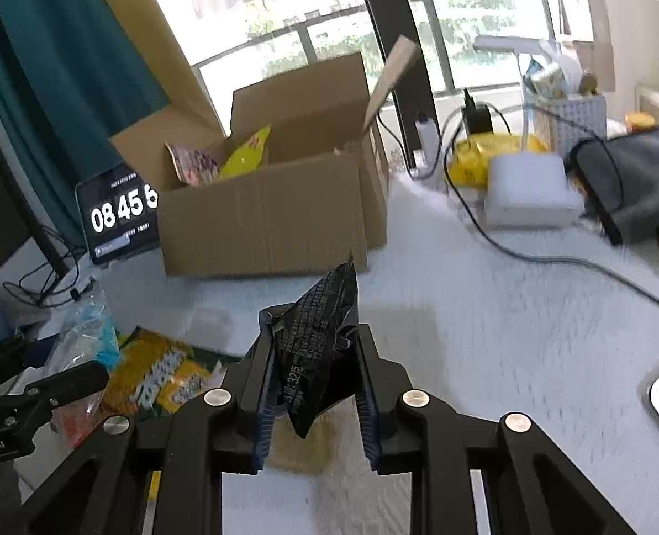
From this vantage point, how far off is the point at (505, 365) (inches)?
9.1

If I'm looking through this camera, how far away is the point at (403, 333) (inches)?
11.5

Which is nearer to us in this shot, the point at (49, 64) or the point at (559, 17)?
point at (49, 64)

